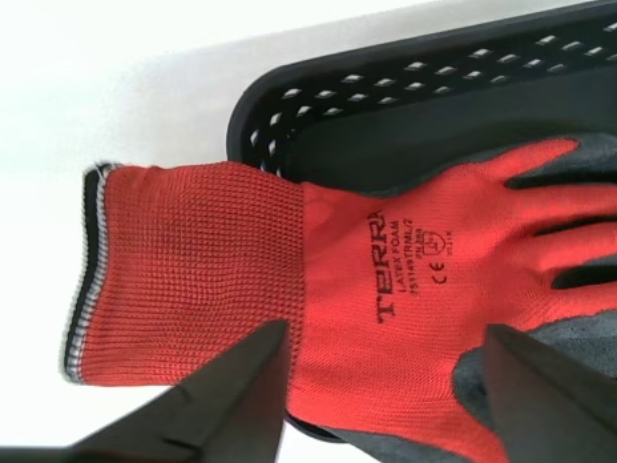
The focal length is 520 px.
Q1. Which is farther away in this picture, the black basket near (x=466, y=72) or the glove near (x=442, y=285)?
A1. the black basket

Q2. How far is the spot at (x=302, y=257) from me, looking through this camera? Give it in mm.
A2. 171 millimetres

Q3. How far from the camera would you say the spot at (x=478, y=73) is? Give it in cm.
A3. 20.3 centimetres

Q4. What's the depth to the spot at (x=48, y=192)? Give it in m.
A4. 0.264 metres

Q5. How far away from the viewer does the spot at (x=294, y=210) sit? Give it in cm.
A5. 17.7 centimetres

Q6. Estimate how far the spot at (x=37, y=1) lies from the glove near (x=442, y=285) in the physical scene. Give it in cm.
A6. 23.9 centimetres

